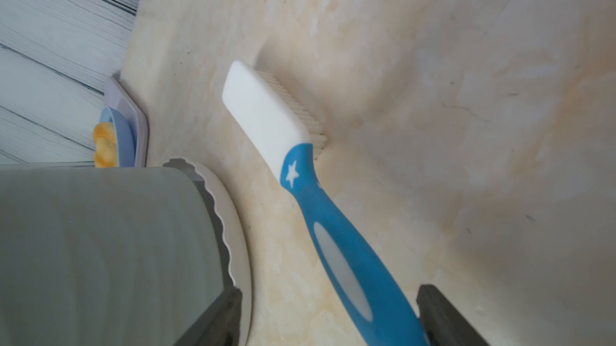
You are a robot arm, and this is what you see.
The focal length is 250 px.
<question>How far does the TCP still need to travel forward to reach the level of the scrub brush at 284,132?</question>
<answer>2.3 in more.</answer>
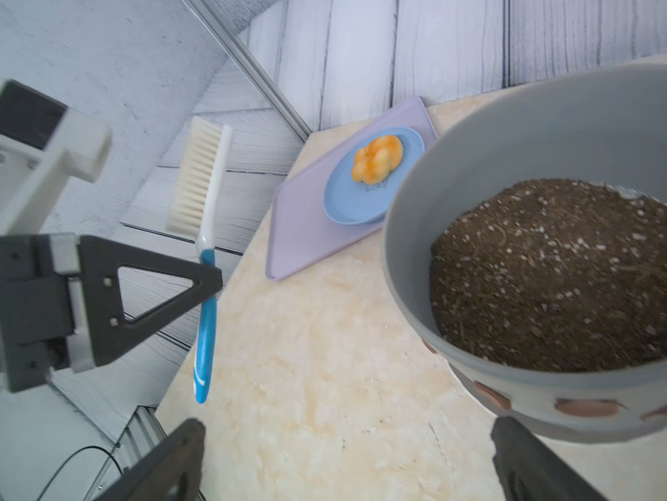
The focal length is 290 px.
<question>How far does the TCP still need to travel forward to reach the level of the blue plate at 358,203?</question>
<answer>16.8 in more.</answer>
